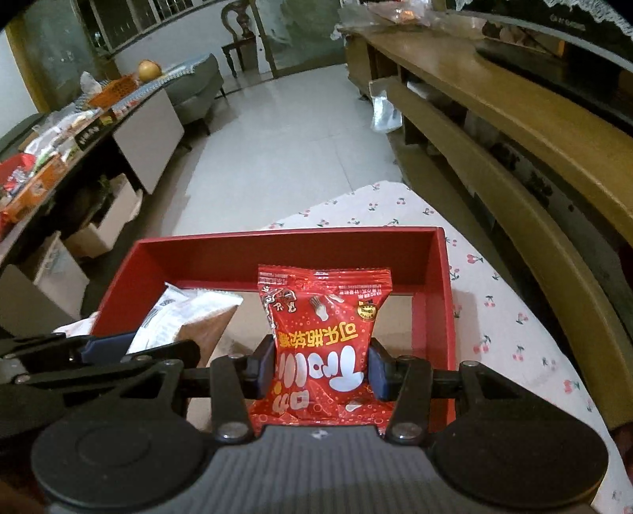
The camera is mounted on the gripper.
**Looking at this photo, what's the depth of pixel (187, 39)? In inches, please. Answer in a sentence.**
The z-distance from the camera to pixel (187, 39) is 90.4 inches.

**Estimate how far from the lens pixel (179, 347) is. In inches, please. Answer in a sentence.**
The camera sees pixel (179, 347) at a depth of 5.6 inches.

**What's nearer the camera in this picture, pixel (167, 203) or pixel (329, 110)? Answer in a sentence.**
In the depth comparison of pixel (167, 203) and pixel (329, 110), the closer one is pixel (167, 203).

